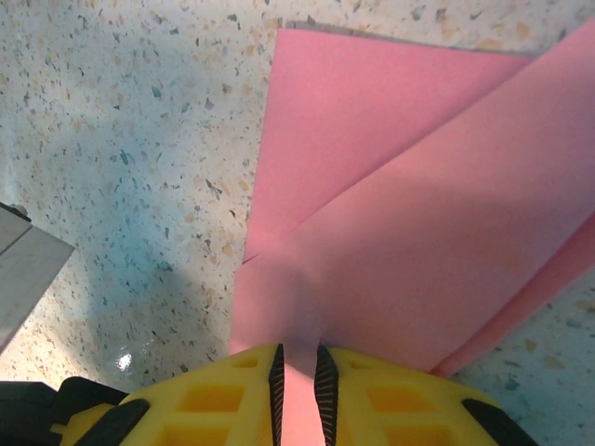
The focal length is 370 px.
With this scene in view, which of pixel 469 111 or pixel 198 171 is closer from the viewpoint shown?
pixel 469 111

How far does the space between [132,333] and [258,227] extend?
7.9 centimetres

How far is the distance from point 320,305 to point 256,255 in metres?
0.02

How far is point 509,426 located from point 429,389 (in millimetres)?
14

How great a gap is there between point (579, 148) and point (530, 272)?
2.3 centimetres

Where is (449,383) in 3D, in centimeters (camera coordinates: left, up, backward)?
(-2.9, -3.0, -6.8)

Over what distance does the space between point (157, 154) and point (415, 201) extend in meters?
0.08

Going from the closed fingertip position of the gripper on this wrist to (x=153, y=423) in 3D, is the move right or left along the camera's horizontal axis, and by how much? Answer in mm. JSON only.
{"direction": "left", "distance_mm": 24}

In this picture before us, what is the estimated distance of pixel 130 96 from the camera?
0.11m

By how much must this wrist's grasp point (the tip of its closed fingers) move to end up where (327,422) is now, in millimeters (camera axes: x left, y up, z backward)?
(-5, -10, 11)

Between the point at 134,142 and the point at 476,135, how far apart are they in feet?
0.32

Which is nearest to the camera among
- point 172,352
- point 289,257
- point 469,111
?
point 469,111

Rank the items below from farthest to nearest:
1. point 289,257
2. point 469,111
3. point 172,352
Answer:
point 172,352 → point 289,257 → point 469,111

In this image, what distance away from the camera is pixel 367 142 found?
0.08 m

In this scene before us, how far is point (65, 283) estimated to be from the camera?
0.518ft

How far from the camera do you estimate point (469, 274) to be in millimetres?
71

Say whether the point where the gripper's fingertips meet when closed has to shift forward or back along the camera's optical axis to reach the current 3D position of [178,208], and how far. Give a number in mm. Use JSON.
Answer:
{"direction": "forward", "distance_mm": 18}

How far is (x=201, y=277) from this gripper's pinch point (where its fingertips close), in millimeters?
41

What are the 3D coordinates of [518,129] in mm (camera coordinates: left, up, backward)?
(-38, 17, -62)

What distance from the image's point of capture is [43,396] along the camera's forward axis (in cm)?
10.7

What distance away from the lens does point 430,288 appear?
75mm

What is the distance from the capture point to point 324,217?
0.08 meters

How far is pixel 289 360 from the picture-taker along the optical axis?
0.10m

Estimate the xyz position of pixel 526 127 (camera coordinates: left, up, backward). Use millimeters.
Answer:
(-39, 17, -62)

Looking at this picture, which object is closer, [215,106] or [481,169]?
[481,169]

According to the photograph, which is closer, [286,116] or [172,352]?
[286,116]

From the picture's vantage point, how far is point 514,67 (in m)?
0.06
